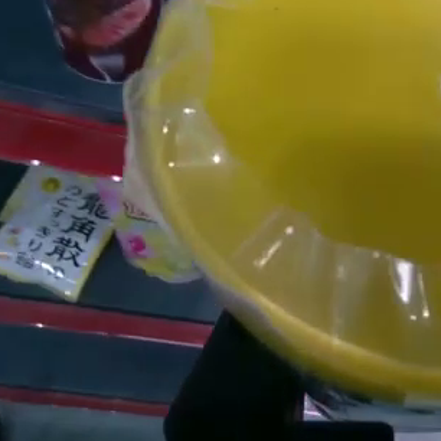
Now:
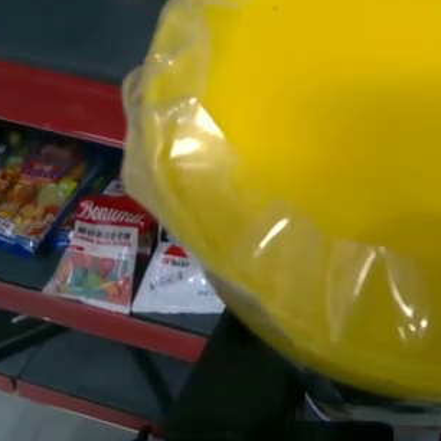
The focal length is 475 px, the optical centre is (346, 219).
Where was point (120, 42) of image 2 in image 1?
out of view
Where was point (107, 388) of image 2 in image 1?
out of view
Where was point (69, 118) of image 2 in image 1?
out of view
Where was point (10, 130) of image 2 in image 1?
out of view
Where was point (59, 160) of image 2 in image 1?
out of view
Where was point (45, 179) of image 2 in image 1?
out of view
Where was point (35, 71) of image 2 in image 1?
out of view
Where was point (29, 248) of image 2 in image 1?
out of view
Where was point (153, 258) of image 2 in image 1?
out of view
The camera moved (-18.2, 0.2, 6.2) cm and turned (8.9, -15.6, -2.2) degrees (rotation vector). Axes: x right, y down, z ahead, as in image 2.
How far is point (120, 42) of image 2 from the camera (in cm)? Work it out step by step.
Same point in image 1: out of view, so can't triangulate
Depth ≈ 33.4 cm
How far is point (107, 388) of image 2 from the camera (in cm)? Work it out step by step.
Same point in image 1: out of view, so can't triangulate
Depth ≈ 96.3 cm
